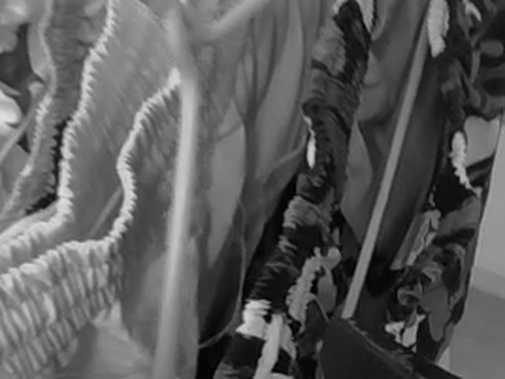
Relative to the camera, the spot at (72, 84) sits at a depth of 32.5 cm.
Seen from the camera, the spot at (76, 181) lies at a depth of 26.0 cm.
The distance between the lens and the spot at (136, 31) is 29.4 cm.
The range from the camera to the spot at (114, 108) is 28.4 cm.
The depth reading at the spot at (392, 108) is 25.5 cm.
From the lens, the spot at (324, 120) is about 22.4 cm away.
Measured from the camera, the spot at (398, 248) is 24.9 cm away.
